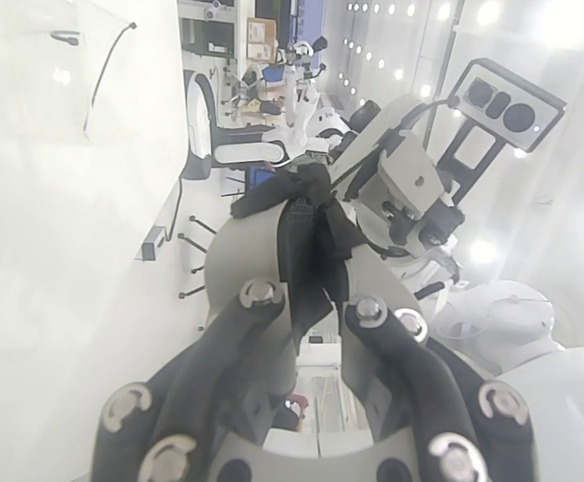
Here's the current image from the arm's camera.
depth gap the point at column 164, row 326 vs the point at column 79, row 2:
8.6 feet
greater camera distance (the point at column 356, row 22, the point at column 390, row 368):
the point at column 356, row 22
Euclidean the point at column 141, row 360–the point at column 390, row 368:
8.8 feet
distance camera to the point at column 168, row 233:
9.3 feet
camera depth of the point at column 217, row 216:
13.8 feet
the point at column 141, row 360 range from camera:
8.2 feet
